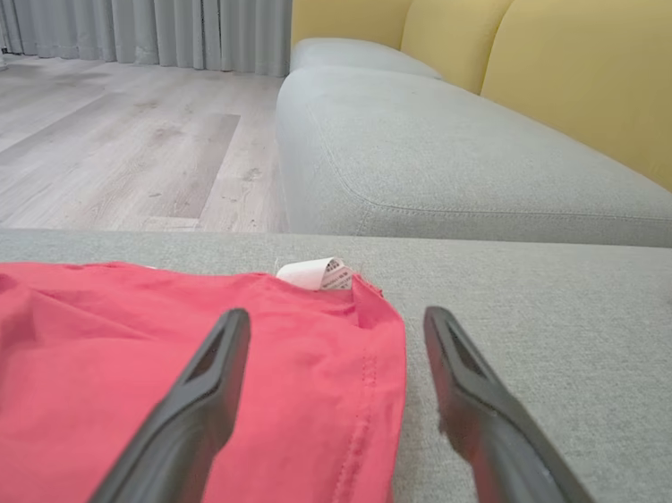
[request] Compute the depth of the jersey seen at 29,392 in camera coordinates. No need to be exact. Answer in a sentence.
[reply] The camera is separated from the jersey seen at 29,392 by 13 cm.
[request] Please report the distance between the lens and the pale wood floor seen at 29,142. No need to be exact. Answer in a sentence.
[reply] Seen from the camera, the pale wood floor seen at 29,142 lies at a depth of 154 cm.
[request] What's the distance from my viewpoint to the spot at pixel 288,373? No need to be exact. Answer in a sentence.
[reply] Looking through the camera, the spot at pixel 288,373 is about 16 cm away.
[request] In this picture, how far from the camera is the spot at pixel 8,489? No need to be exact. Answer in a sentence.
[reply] The range from the camera to the spot at pixel 8,489 is 10 cm.
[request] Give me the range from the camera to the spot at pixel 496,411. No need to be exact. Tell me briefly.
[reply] The depth of the spot at pixel 496,411 is 7 cm.
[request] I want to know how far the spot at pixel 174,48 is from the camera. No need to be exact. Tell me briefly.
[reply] The depth of the spot at pixel 174,48 is 322 cm.
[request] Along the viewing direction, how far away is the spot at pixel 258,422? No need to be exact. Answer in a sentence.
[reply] The distance between the lens and the spot at pixel 258,422 is 14 cm.
